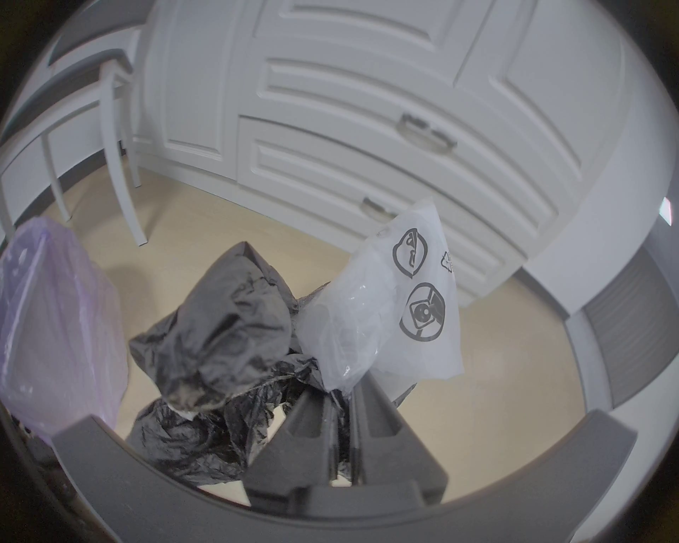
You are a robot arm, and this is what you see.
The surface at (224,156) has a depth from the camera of 15.4 inches.
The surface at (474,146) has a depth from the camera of 9.6 inches.
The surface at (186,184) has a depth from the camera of 19.4 inches.
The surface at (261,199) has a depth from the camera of 18.5 inches.
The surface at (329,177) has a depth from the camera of 14.8 inches.
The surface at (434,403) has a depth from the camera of 12.3 inches.
